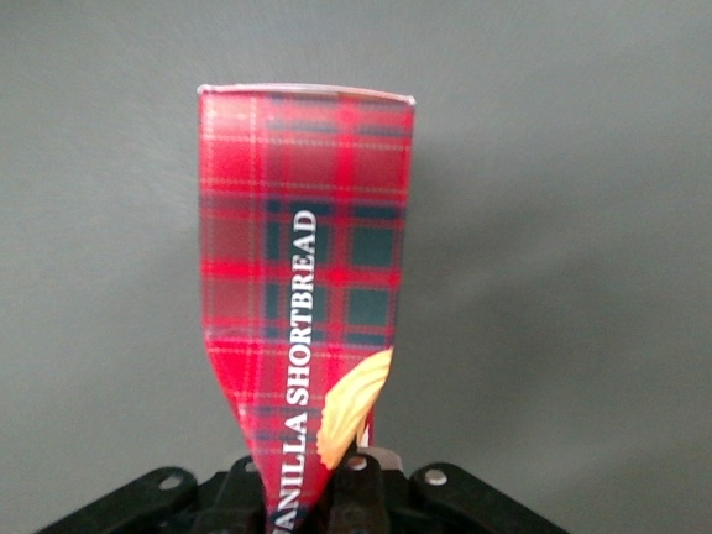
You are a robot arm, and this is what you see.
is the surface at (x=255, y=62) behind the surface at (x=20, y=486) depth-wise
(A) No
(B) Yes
(A)
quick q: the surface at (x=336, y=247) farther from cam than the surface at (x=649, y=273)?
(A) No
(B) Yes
(A)
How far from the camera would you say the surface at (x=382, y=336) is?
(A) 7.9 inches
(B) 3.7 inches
(B)
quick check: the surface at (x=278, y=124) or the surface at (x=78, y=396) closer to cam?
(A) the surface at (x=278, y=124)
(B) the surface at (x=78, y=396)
(A)
